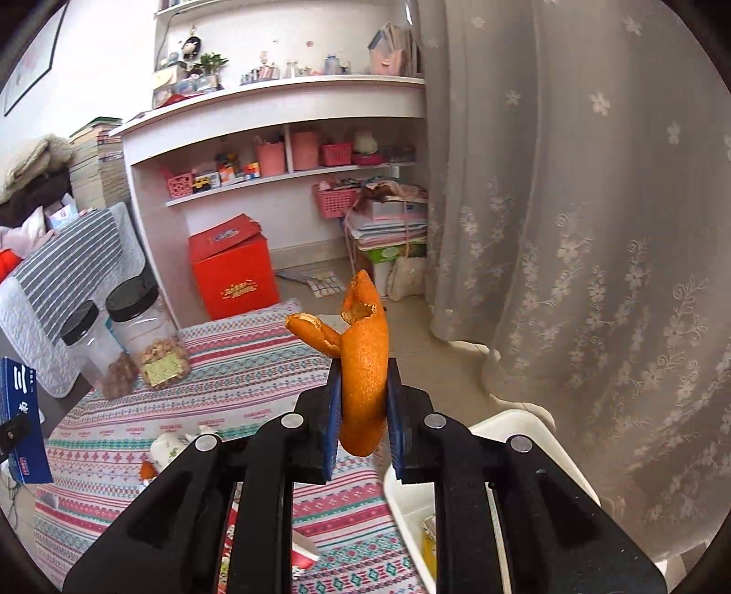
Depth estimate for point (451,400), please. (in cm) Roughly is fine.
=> 64
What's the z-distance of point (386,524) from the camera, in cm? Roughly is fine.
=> 22
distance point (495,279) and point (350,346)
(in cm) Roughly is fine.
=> 61
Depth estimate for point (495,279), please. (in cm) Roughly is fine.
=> 63
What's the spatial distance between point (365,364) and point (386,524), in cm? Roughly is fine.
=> 23
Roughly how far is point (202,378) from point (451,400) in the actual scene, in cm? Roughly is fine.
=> 55
